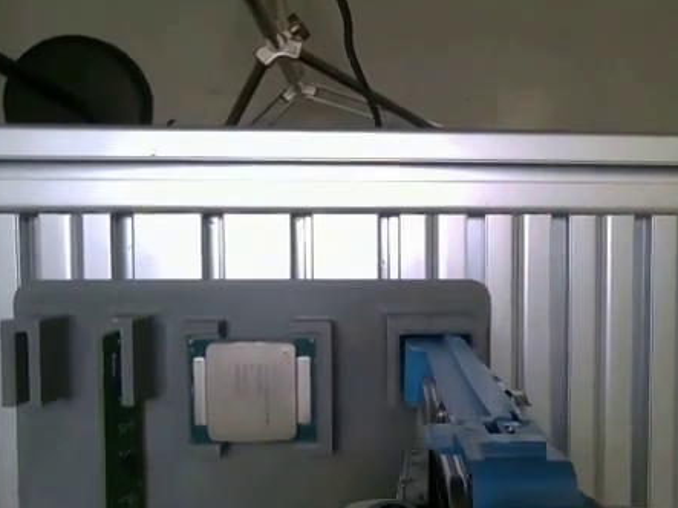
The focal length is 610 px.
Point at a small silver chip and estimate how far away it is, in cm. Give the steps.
Pixel: (251, 392)
Edge pixels: (250, 341), (250, 441)
Size in the image = 441 - 341 = 100 px
Actual size: about 4.2 cm
Depth = focal length * actual size / size in the image = 610 * 4.2 / 100 = 25.6 cm
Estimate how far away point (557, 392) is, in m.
0.287
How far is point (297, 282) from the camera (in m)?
0.266
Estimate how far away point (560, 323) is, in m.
0.287
